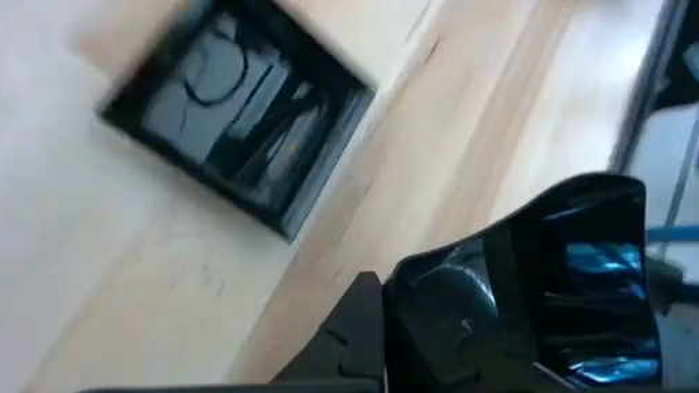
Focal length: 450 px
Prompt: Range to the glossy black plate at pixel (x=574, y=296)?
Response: ~119 millimeters

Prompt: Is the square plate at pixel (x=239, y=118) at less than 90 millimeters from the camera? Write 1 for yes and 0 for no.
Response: 0

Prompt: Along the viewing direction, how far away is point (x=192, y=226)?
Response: ~133 millimeters

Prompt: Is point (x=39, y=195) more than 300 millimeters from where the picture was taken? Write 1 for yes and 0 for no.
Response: 0

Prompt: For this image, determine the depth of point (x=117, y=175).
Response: ~123 millimeters

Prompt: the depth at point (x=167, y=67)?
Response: ~123 millimeters

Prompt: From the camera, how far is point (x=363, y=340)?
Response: ~70 millimeters

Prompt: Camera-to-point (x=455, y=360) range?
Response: ~64 millimeters

